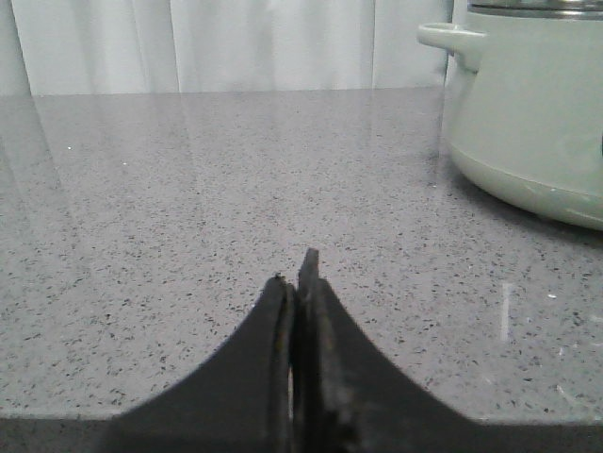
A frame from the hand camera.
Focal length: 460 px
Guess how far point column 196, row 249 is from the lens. 30.6 cm
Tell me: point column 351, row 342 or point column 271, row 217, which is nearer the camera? point column 351, row 342
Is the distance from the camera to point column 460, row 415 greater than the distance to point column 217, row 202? no
